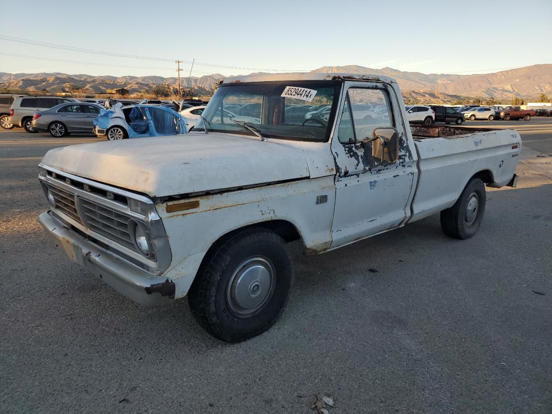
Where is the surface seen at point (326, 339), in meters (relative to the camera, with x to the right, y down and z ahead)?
(0.39, 1.03, 2.99)

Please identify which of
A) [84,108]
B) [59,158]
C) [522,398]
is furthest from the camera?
[84,108]

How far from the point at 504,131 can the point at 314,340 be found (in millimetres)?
4424

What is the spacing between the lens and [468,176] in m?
4.89

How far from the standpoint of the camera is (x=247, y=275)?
279 centimetres

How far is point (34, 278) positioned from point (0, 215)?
2.63 meters

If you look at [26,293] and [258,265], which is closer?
[258,265]

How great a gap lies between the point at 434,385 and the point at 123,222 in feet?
7.50

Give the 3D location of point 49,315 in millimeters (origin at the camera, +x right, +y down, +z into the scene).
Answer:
(-1862, 897, 3164)

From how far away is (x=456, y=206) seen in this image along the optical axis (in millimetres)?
4988

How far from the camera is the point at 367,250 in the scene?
4.89 m

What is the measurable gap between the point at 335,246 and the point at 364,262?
1162 millimetres

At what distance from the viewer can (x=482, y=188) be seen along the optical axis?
208 inches

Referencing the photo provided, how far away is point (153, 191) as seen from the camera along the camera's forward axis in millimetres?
2199

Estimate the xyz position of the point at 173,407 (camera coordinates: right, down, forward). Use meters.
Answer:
(-0.61, 1.19, 2.28)

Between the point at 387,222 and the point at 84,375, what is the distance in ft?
9.57

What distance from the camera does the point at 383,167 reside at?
12.0 feet

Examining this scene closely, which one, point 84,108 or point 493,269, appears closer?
point 493,269

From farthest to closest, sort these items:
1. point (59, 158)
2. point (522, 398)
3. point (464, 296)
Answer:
1. point (464, 296)
2. point (59, 158)
3. point (522, 398)

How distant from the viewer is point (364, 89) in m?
3.64

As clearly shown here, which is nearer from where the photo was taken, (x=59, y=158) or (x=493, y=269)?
(x=59, y=158)

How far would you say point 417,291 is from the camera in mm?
3824

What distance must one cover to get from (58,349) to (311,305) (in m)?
2.03
